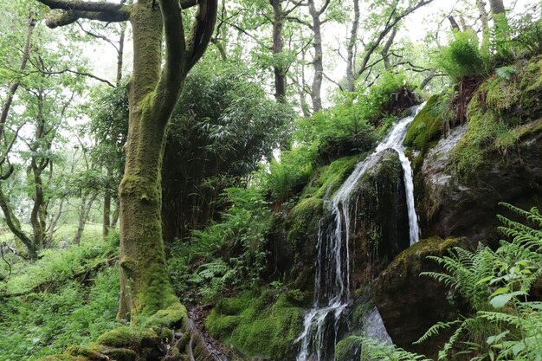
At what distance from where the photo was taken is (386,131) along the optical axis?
22.3 ft

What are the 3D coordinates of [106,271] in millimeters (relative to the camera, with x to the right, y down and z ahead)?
(-4010, 2210, 8312)

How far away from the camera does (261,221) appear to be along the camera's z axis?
6.44m

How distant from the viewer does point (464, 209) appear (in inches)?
163

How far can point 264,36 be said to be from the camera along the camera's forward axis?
674 inches

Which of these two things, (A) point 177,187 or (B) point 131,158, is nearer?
(B) point 131,158

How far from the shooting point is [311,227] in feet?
17.8

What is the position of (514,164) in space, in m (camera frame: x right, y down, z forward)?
(2.81, -0.19, 3.94)

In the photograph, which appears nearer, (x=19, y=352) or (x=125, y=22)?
(x=19, y=352)

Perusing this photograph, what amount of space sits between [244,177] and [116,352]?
628 centimetres

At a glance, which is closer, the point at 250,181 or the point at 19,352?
the point at 19,352

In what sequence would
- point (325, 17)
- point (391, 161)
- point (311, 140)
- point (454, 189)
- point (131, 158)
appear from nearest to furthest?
point (454, 189), point (391, 161), point (131, 158), point (311, 140), point (325, 17)

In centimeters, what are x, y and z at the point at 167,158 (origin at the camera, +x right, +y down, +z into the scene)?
(-266, -56, 880)

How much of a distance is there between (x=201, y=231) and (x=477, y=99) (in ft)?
19.2

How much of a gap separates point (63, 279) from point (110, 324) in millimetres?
4696

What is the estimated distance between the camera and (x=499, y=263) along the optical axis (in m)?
2.26

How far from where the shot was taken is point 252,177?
346 inches

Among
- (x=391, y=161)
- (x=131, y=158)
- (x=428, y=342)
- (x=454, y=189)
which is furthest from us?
(x=131, y=158)

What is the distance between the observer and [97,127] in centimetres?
938

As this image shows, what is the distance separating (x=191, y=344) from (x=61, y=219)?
116 ft

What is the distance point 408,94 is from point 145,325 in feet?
21.9

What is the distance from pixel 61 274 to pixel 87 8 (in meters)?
6.51

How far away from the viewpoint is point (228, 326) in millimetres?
5059
